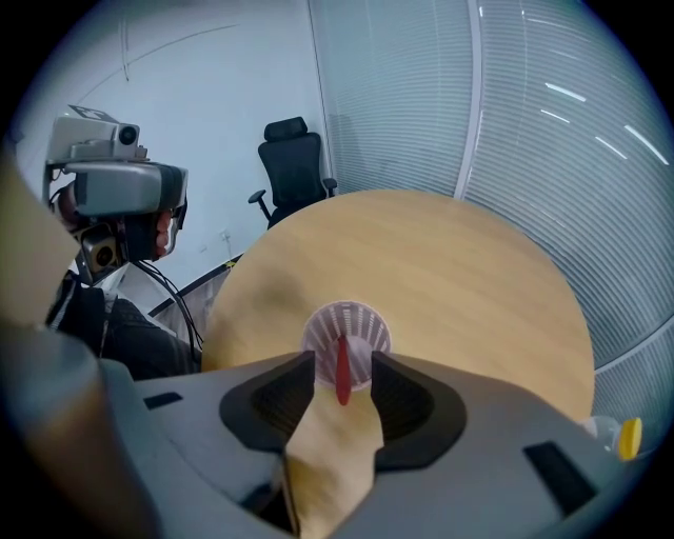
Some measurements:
The photo places pixel [382, 399] at a depth of 3.4 inches.
In camera coordinates, pixel [223, 222] has a depth of 50.8 inches.
Measured in 3D, the distance from pixel [382, 399] to pixel [313, 294] is 9.0 inches.
Of pixel [372, 255] and pixel [313, 294], the one sitting further away is pixel [372, 255].
Pixel [360, 162] is at a depth of 38.1 inches.
The distance separating pixel [372, 255] and pixel [471, 320] is roughly 9.3 inches.
The direct distance between pixel [277, 347] and pixel [223, 222] works out to 62.0 inches.
